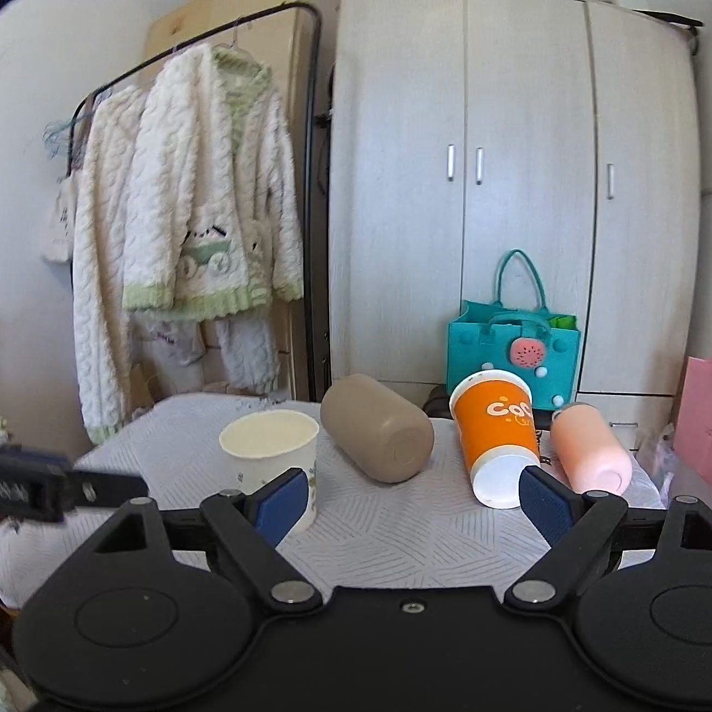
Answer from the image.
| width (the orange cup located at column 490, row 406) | 7 cm |
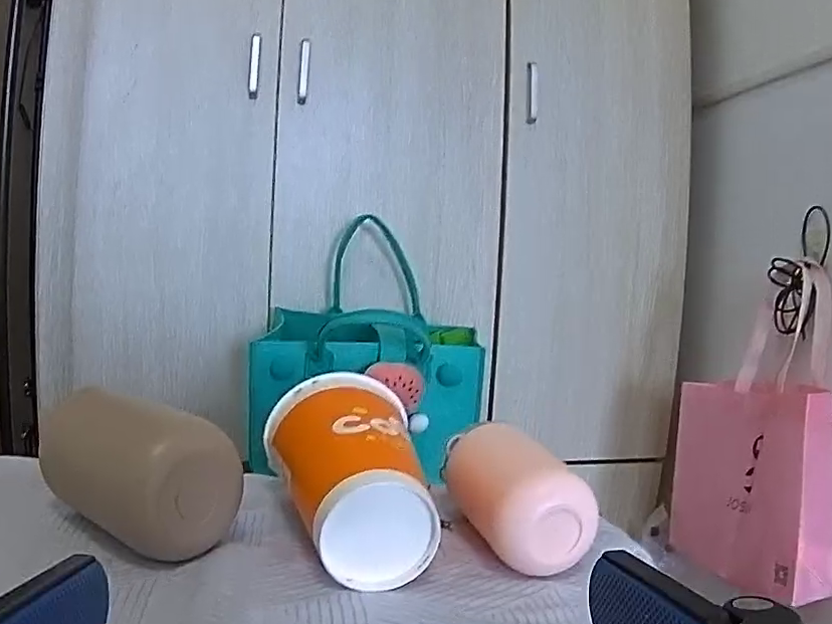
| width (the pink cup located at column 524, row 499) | 5 cm |
